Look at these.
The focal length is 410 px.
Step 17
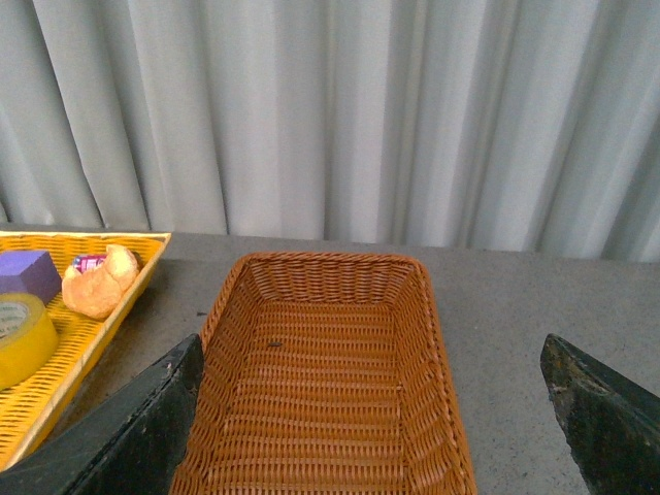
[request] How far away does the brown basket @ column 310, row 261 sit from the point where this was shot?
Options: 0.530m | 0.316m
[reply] 0.530m
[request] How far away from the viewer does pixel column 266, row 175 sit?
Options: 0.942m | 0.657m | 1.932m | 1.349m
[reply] 0.657m
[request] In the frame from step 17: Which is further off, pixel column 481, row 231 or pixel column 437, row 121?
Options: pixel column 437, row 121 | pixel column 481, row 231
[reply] pixel column 481, row 231
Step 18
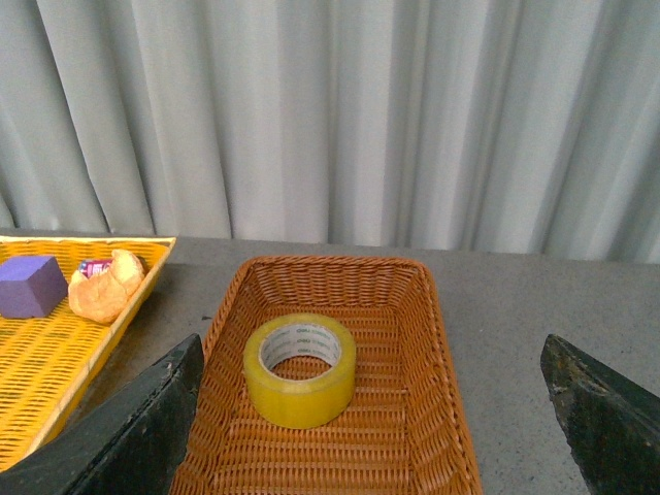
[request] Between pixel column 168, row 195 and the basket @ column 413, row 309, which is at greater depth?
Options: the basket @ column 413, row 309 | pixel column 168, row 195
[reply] pixel column 168, row 195
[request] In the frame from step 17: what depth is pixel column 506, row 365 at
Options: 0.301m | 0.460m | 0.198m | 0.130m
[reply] 0.460m
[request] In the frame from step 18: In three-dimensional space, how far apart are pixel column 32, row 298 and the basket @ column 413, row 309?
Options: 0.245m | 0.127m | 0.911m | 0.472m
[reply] 0.472m
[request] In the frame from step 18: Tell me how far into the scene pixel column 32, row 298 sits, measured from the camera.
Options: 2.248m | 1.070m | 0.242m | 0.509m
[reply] 0.509m
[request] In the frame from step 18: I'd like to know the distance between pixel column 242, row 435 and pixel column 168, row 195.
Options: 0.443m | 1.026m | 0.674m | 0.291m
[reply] 0.443m
